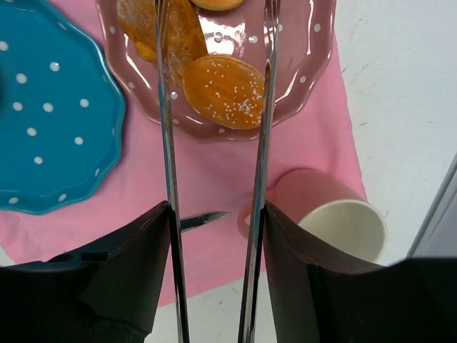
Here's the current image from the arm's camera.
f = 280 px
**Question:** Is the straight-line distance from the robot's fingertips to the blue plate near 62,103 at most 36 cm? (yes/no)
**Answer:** yes

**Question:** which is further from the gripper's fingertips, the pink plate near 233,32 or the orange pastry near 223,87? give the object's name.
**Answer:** the pink plate

